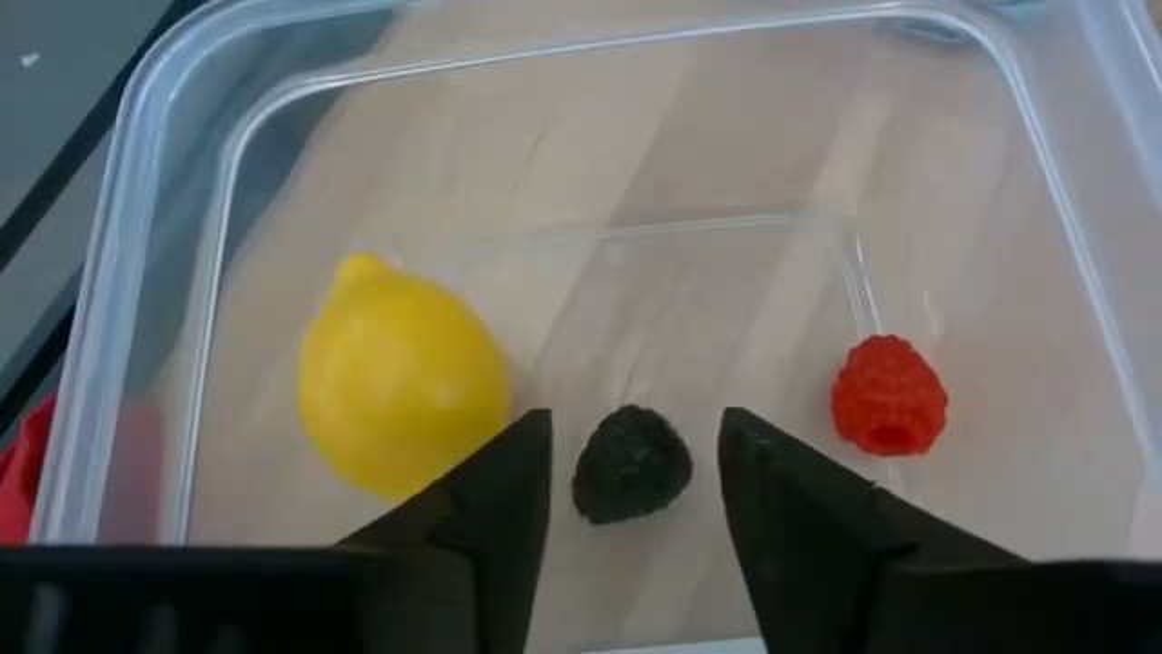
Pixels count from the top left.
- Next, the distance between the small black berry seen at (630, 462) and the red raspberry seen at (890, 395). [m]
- roughly 0.057 m
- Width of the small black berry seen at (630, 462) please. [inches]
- Maybe 1.1 in.
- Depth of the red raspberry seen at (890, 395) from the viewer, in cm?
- 12.4 cm or so.
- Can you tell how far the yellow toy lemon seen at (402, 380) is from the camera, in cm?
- The camera is 11.1 cm from the yellow toy lemon seen at (402, 380).
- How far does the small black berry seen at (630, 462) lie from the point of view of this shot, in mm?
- Estimated at 125 mm.
